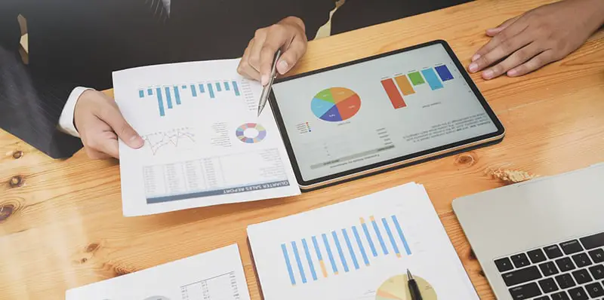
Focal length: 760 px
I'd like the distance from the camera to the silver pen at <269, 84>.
about 39.7 inches

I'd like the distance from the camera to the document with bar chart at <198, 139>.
about 38.1 inches

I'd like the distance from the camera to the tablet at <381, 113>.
about 38.9 inches

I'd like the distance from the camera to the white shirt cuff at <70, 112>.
about 40.8 inches

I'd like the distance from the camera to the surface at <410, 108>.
about 39.0 inches

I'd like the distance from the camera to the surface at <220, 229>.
about 35.5 inches

